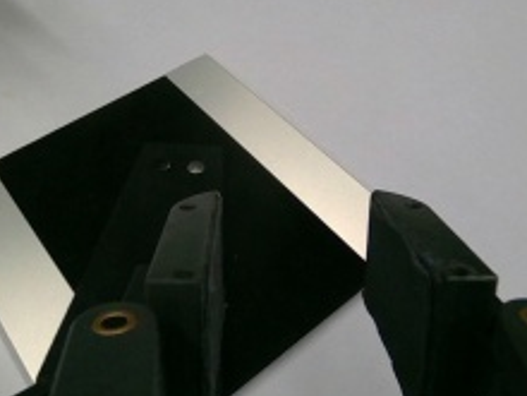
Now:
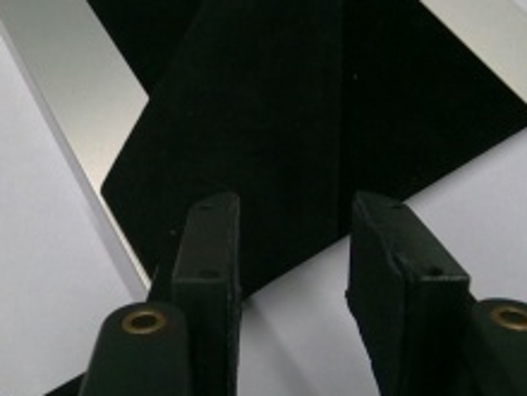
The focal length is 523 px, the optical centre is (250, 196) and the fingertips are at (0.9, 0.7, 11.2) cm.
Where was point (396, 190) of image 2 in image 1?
[270, 351]
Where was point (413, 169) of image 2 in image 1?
[283, 332]
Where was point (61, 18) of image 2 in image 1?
[1, 228]
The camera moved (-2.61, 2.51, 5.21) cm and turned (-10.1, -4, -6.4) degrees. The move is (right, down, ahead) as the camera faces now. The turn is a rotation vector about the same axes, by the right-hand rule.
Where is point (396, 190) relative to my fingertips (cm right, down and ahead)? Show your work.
Same point in image 1: (270, 351)
Lens distortion: small
Corrected for the turn = (270, 351) rotated by (10.1, 4, 6.4) degrees = (294, 259)
Disparity in x = 294 - 396 = -102 px
Pixels from centre = 294 - 250 = 44 px
Depth = (focal length × move right - pixels from centre × move ahead) / disparity = (523 × (-2.61) - 44 × 5.21) / (-102) = (-1365.03 - 229.24) / (-102) = -1594.27 / (-102) = 15.6 cm
Right of the camera = (x - centre x) × depth / focal length = (396 - 250) × 15.6 / 523 = 4.4 cm
Down from the camera = (y - centre y) × depth / focal length = (190 - 196) × 15.6 / 523 = -0.2 cm
From the fingertips = (right, down, depth) - fingertips = (4.4, -0.2, 15.6) - (0.9, 0.7, 11.2) = (3.5, -0.9, 4.4) cm
Between the fingers? no
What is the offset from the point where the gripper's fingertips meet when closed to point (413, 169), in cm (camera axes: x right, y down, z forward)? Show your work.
Same point in image 1: (283, 332)
Lens distortion: small
Corrected for the turn = (283, 332) rotated by (10.1, 4, 6.4) degrees = (308, 242)
Disparity in x = 308 - 413 = -105 px
Pixels from centre = 308 - 250 = 58 px
Depth = (focal length × move right - pixels from centre × move ahead) / disparity = (523 × (-2.61) - 58 × 5.21) / (-105) = (-1365.03 - 302.18) / (-105) = -1667.21 / (-105) = 15.9 cm
Right of the camera = (x - centre x) × depth / focal length = (413 - 250) × 15.9 / 523 = 5.0 cm
Down from the camera = (y - centre y) × depth / focal length = (169 - 196) × 15.9 / 523 = -0.8 cm
From the fingertips = (right, down, depth) - fingertips = (5.0, -0.8, 15.9) - (0.9, 0.7, 11.2) = (4.1, -1.5, 4.7) cm
Between the fingers? no
